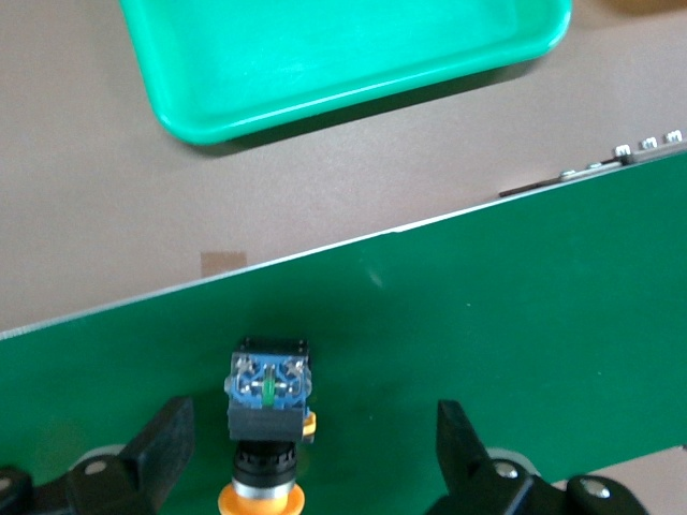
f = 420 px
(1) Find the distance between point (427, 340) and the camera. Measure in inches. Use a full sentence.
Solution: The distance between the lens and point (427, 340) is 8.1 inches.
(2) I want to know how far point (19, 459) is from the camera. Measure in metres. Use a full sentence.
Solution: Measured from the camera, point (19, 459) is 0.200 metres away.
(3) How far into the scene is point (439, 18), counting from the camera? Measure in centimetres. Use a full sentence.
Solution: Point (439, 18) has a depth from the camera of 26.3 centimetres.
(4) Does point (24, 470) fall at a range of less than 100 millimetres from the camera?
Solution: no
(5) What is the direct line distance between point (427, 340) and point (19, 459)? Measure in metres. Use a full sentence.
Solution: The straight-line distance between point (427, 340) and point (19, 459) is 0.207 metres.
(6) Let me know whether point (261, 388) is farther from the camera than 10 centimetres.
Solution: yes
